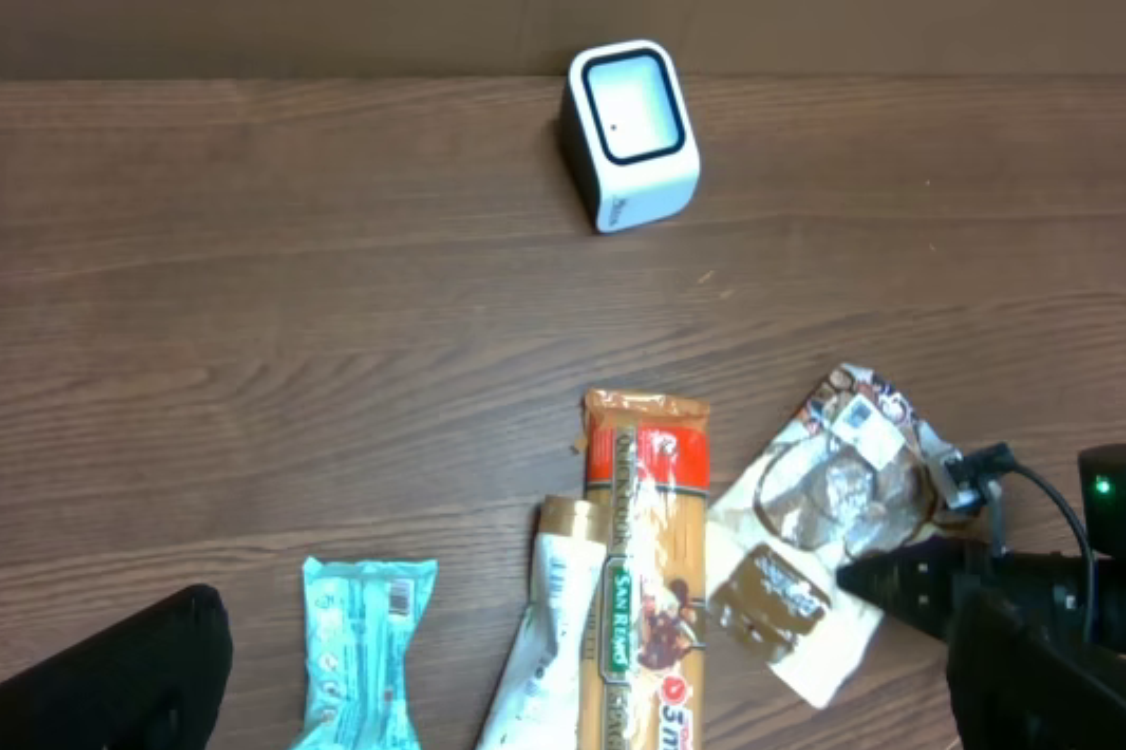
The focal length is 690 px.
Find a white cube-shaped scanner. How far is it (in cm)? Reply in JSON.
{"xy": [628, 144], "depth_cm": 53.0}
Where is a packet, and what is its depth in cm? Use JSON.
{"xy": [835, 499], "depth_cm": 53.1}
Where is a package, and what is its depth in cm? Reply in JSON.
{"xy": [643, 668], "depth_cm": 44.8}
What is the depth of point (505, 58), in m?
0.602
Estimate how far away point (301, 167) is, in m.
0.553
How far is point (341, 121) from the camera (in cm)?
57.3
